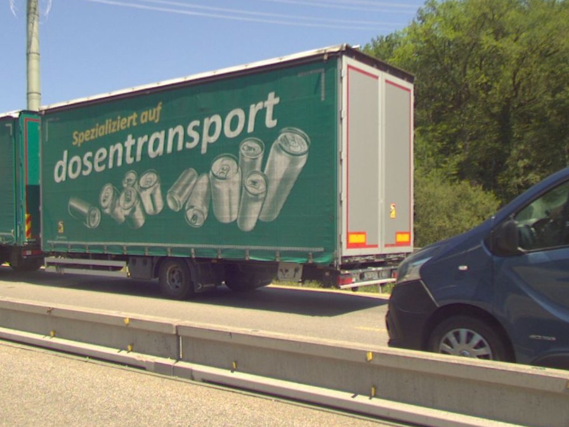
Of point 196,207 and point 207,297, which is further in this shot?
point 207,297

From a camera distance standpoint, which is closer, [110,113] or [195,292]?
[110,113]

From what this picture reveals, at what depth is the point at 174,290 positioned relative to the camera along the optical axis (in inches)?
534

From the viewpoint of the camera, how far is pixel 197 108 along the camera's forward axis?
11.1m

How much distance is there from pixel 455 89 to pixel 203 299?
5.80 metres

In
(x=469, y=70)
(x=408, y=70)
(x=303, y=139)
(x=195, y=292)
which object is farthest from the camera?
(x=195, y=292)

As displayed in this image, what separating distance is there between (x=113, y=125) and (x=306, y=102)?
14.9 feet

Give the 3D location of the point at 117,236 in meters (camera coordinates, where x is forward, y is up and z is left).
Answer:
(12.34, -0.45, 3.32)

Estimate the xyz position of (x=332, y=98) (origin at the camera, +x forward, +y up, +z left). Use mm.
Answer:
(9605, 1674, -688)

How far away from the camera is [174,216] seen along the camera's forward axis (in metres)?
11.4

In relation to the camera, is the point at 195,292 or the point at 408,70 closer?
the point at 408,70

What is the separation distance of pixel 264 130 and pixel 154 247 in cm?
323

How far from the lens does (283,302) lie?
38.3ft

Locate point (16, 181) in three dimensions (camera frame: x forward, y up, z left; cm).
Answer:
(1442, 75, 636)

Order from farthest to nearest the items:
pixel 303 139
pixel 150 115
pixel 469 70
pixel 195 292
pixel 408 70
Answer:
1. pixel 195 292
2. pixel 150 115
3. pixel 469 70
4. pixel 303 139
5. pixel 408 70

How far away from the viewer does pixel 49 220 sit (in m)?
13.8

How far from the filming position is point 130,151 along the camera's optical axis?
476 inches

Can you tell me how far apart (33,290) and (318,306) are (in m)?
6.46

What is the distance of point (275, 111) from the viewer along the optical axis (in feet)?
33.4

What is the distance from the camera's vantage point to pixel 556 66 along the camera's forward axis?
52006 millimetres

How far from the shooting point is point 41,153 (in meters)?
13.8

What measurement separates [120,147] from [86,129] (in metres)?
1.17

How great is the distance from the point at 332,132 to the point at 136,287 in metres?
6.72
